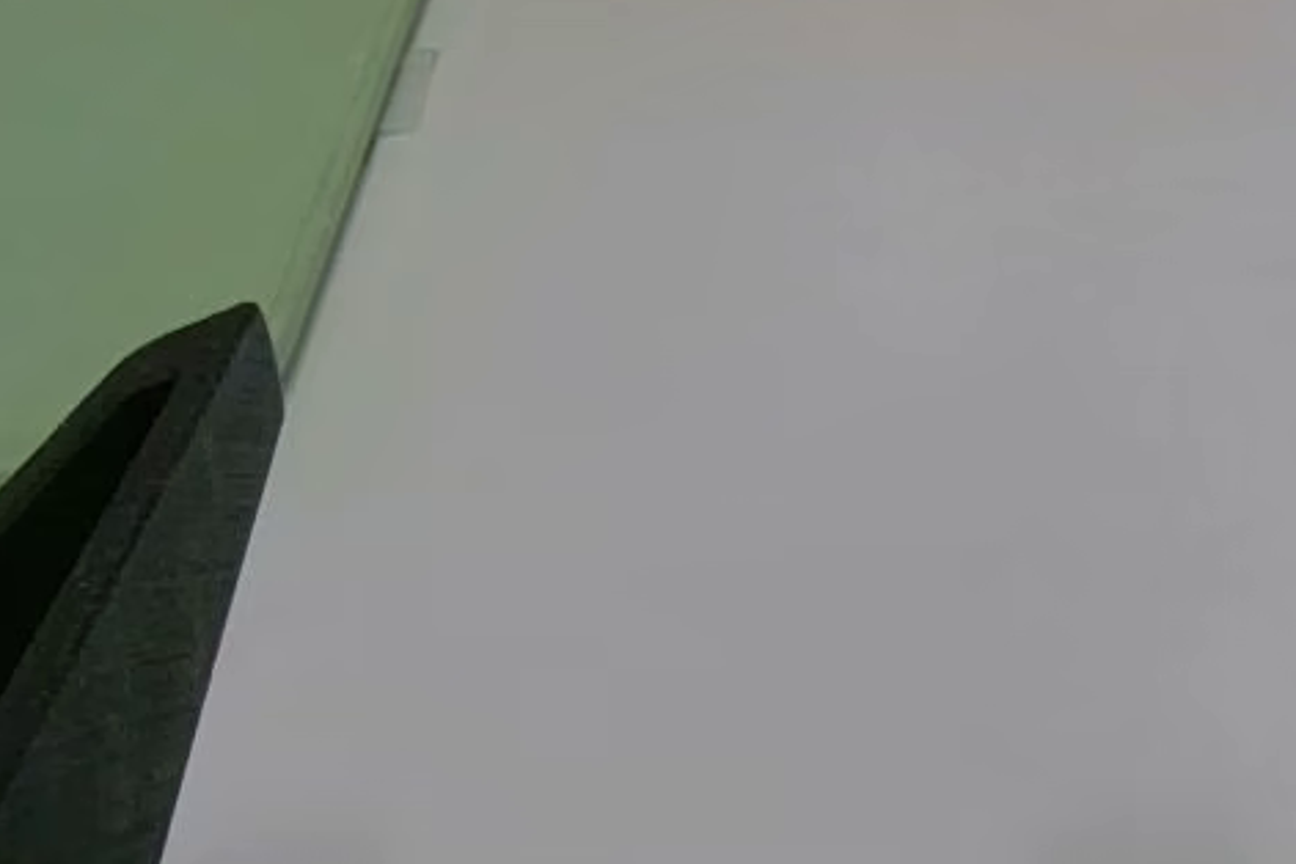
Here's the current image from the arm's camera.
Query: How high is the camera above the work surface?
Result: 7.3 inches
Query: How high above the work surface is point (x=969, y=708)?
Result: 0.0 inches
